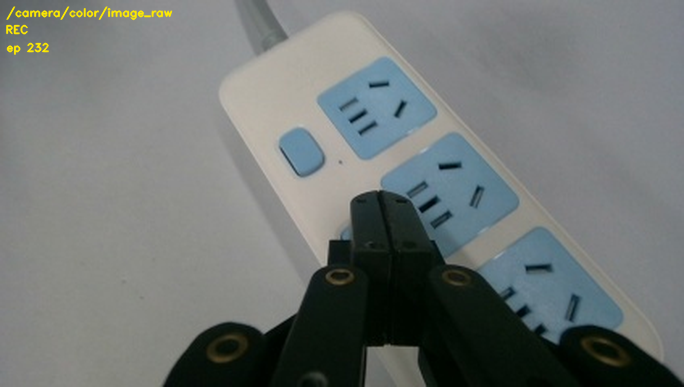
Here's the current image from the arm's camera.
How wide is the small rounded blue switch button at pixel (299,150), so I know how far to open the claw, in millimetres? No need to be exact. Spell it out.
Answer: twelve millimetres
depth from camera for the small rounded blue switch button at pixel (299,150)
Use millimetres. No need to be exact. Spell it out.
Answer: one hundred twenty-seven millimetres
